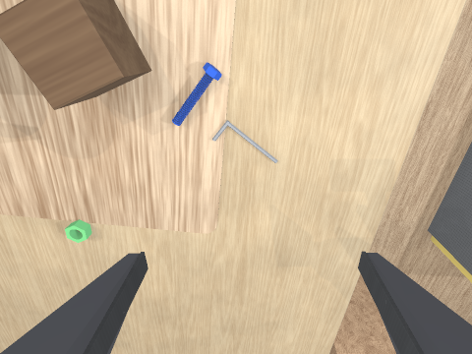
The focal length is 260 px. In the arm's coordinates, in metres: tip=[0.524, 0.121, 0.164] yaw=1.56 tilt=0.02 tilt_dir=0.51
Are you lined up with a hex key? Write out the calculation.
Hex key: pixel (245, 137)
Spot straight below the gripper: (250, 133)
Offset right in the image ≈ -0.004 m
Offset up in the image ≈ -0.002 m
Image right, in the arm's axes = (cos(yaw), sin(yaw)) = (cos(1.56), sin(1.56)) = (0.011, 1.000)
Image up, in the arm's axes = (-sin(yaw), cos(yaw)) = (-1.000, 0.011)
Move = offset right × image right + offset up × image up = -0.004 × (0.011, 1.000) + (-0.002) × (-1.000, 0.011) = (0.002, -0.004) m
Target = tip + move = (0.524, 0.121) + (0.002, -0.004) = (0.526, 0.117) m
Distance to move = √(0.002² + (-0.004)²) = 0.004 m
Lined up (within 0.02 m)? 0.004 < 0.02, so yes
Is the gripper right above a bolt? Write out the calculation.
Bolt: pixel (197, 92)
Spot straight below the gripper: (250, 133)
Offset right in the image ≈ -0.040 m
Offset up in the image ≈ 0.036 m
Image right, in the arm's axes = (cos(yaw), sin(yaw)) = (cos(1.56), sin(1.56)) = (0.011, 1.000)
Image up, in the arm's axes = (-sin(yaw), cos(yaw)) = (-1.000, 0.011)
Move = offset right × image right + offset up × image up = -0.040 × (0.011, 1.000) + 0.036 × (-1.000, 0.011) = (-0.036, -0.040) m
Target = tip + move = (0.524, 0.121) + (-0.036, -0.040) = (0.488, 0.081) m
Distance to move = √((-0.036)² + (-0.040)²) = 0.054 m
Lined up (within 0.02 m)? 0.054 ≥ 0.02, so no
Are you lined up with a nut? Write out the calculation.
Nut: pixel (76, 234)
Spot straight below the gripper: (250, 133)
Offset right in the image ≈ -0.180 m
Offset up in the image ≈ -0.103 m
Image right, in the arm's axes = (cos(yaw), sin(yaw)) = (cos(1.56), sin(1.56)) = (0.011, 1.000)
Image up, in the arm's axes = (-sin(yaw), cos(yaw)) = (-1.000, 0.011)
Move = offset right × image right + offset up × image up = -0.180 × (0.011, 1.000) + (-0.103) × (-1.000, 0.011) = (0.101, -0.181) m
Target = tip + move = (0.524, 0.121) + (0.101, -0.181) = (0.625, -0.060) m
Distance to move = √(0.101² + (-0.181)²) = 0.207 m
Lined up (within 0.02 m)? 0.207 ≥ 0.02, so no
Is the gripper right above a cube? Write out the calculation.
Cube: pixel (71, 47)
Spot straight below the gripper: (250, 133)
Offset right in the image ≈ -0.101 m
Offset up in the image ≈ 0.067 m
Image right, in the arm's axes = (cos(yaw), sin(yaw)) = (cos(1.56), sin(1.56)) = (0.011, 1.000)
Image up, in the arm's axes = (-sin(yaw), cos(yaw)) = (-1.000, 0.011)
Move = offset right × image right + offset up × image up = -0.101 × (0.011, 1.000) + 0.067 × (-1.000, 0.011) = (-0.068, -0.100) m
Target = tip + move = (0.524, 0.121) + (-0.068, -0.100) = (0.456, 0.021) m
Distance to move = √((-0.068)² + (-0.100)²) = 0.121 m
Lined up (within 0.02 m)? 0.121 ≥ 0.02, so no
